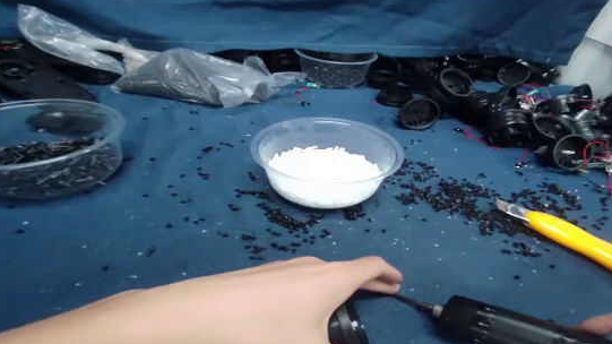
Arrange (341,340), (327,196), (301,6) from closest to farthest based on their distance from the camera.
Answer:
(341,340) < (327,196) < (301,6)

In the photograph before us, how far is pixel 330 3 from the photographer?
0.578m

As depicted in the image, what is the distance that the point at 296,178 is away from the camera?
335 mm

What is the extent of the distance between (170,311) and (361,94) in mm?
520

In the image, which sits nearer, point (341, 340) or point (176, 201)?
point (341, 340)

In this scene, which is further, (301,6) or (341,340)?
(301,6)

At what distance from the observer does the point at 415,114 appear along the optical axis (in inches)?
19.46

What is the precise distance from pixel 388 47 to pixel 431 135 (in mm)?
257

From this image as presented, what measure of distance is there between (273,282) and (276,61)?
545mm

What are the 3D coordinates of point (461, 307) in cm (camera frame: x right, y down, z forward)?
(10.1, 11.7, 22.2)

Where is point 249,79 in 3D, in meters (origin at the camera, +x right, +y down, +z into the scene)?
(-0.070, -0.160, 0.487)

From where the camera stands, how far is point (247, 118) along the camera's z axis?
19.54 inches

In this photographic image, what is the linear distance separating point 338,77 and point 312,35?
0.315ft

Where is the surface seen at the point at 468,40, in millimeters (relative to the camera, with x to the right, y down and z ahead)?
(285, -307, 606)

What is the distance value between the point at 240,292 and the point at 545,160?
0.441m

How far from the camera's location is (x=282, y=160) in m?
0.373

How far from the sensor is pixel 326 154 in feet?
1.278

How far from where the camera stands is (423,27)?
0.595 m

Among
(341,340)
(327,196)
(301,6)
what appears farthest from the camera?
(301,6)

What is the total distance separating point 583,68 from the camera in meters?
0.636

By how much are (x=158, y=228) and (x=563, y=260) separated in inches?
13.82

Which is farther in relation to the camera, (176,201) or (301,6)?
(301,6)

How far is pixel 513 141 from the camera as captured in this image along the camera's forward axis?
0.454 meters
